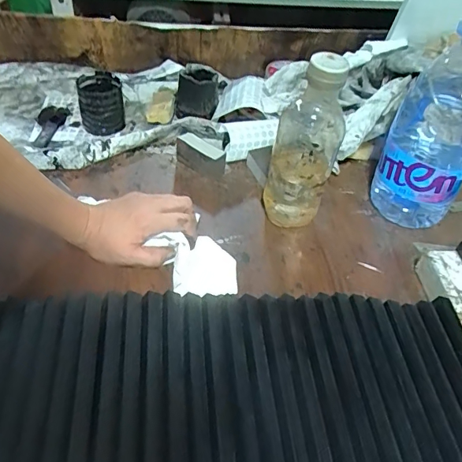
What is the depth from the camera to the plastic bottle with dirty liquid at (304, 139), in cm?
52.7
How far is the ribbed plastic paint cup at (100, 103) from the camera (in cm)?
69.7
